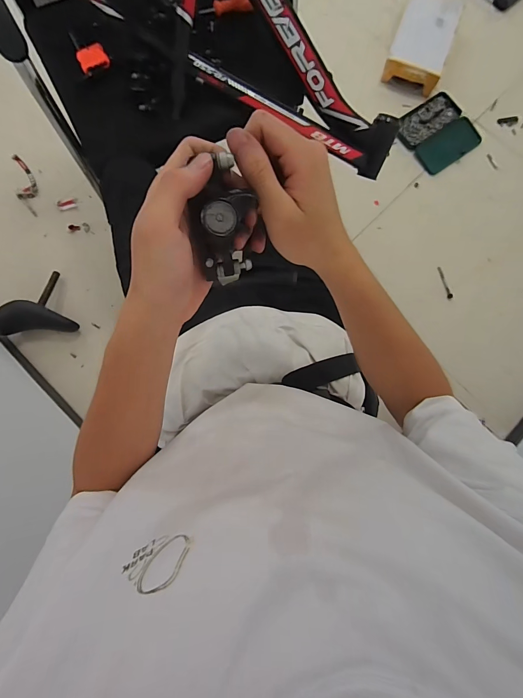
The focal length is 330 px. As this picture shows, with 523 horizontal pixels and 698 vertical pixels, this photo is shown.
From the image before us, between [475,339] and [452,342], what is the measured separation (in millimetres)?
76

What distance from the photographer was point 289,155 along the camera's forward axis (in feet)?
0.734

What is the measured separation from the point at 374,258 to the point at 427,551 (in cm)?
111.6

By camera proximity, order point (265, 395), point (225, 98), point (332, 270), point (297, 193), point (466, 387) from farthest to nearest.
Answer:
1. point (466, 387)
2. point (225, 98)
3. point (265, 395)
4. point (332, 270)
5. point (297, 193)

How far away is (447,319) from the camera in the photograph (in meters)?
1.098

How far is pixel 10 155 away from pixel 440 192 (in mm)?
1462

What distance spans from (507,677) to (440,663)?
30 mm

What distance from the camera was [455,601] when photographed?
184mm

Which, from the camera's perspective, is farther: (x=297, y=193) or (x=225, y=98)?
(x=225, y=98)

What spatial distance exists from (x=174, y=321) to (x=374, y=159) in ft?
2.296

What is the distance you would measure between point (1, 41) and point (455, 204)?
1.257m

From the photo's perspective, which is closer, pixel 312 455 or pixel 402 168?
pixel 312 455

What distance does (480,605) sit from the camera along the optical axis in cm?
18.1

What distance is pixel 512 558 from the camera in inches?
7.72

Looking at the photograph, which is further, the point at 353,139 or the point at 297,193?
the point at 353,139

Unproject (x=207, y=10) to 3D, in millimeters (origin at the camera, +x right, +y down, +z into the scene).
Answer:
(-111, -697, 673)

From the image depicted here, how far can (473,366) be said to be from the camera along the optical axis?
1081mm

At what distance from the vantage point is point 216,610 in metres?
0.201

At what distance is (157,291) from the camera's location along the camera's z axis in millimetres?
215

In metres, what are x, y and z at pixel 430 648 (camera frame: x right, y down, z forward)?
(0.089, 0.156, 0.170)

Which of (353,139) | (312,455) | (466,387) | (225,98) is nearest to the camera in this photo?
(312,455)

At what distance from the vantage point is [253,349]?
0.436 meters

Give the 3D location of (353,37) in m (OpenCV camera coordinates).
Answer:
(0.345, -1.172, 1.229)
